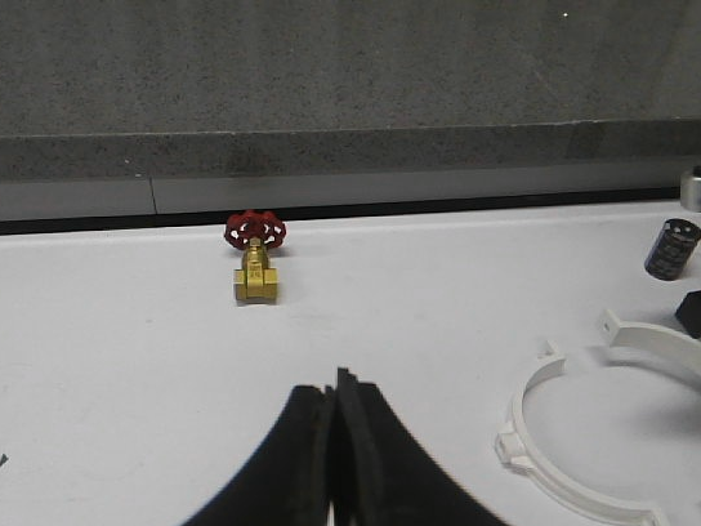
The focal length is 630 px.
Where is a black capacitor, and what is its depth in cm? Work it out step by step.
Location: (679, 237)
Endpoints: (658, 278), (687, 221)
Size in the image = √((687 - 658)² + (278 - 221)²) = 64 px
Actual size ≈ 5.3 cm
Depth = focal length × actual size / size in the image = 630 × 5.3 / 64 = 52.2 cm
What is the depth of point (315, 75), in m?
0.60
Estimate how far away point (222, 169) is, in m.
0.54
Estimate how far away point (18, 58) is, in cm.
59.3
